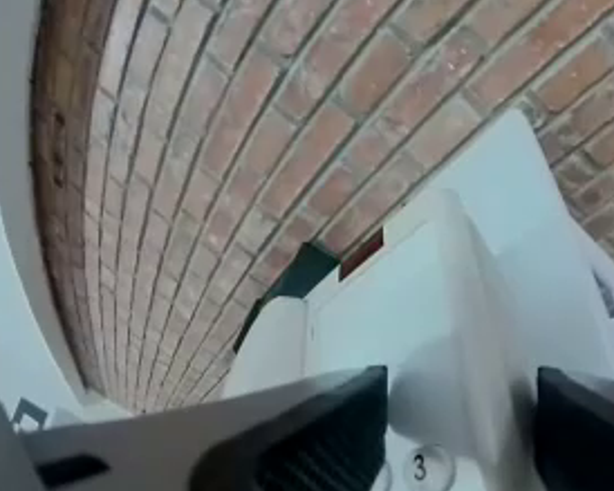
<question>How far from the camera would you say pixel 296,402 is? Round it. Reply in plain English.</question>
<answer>The distance between the camera and pixel 296,402 comes out to 8 cm.</answer>
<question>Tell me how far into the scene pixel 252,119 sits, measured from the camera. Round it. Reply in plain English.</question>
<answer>From the lens, pixel 252,119 is about 50 cm away.</answer>
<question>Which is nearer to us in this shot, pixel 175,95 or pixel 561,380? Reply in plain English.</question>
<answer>Of pixel 175,95 and pixel 561,380, nearest the camera position is pixel 561,380.</answer>
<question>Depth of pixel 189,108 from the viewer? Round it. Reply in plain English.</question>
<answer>Along the camera's viewing axis, pixel 189,108 is 54 cm out.</answer>
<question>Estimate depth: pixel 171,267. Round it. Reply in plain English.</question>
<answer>The distance between the camera and pixel 171,267 comes out to 87 cm.</answer>
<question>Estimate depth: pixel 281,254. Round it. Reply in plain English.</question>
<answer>The camera is separated from pixel 281,254 by 68 cm.</answer>
